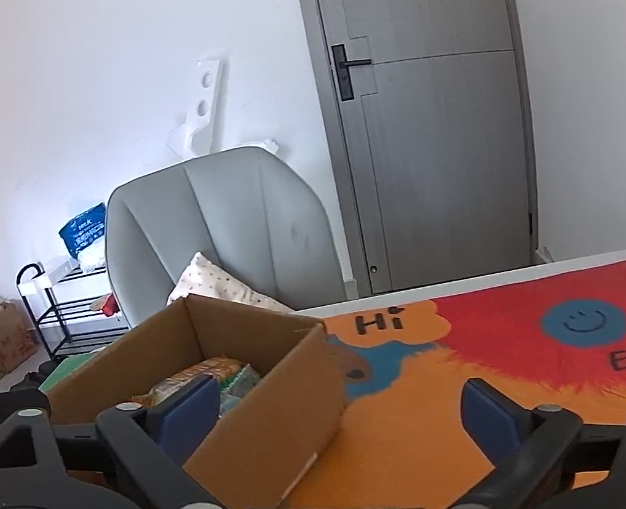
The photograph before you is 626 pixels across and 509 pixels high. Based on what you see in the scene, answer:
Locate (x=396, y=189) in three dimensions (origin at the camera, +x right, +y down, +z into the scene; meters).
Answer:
(0.356, -0.277, 1.936)

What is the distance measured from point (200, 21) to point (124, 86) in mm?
439

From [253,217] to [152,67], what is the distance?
121.7cm

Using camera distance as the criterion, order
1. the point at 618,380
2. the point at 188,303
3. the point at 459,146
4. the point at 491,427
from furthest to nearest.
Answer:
1. the point at 459,146
2. the point at 188,303
3. the point at 618,380
4. the point at 491,427

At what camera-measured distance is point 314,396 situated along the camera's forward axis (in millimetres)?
302

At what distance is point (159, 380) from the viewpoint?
1.252ft

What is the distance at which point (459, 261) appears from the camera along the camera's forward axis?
204.8 cm

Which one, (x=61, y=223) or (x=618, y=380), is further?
(x=61, y=223)

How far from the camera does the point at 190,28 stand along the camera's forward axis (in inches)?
67.61

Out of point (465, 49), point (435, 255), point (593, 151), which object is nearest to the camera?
point (593, 151)

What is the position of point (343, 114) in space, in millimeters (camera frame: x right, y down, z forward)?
(121, -573, 1829)

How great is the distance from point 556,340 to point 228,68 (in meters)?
1.727

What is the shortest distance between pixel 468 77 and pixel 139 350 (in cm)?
178.0

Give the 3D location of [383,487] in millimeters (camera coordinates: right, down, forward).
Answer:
(48, 162, 289)

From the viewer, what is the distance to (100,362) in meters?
0.334

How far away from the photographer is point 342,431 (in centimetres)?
35.1

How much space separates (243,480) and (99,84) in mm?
2027

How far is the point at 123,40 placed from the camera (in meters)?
1.740

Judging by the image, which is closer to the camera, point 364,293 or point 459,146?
point 459,146

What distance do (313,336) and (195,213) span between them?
713mm

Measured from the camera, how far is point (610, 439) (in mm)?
74

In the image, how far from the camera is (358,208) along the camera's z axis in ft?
6.474

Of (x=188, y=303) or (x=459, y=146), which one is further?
(x=459, y=146)
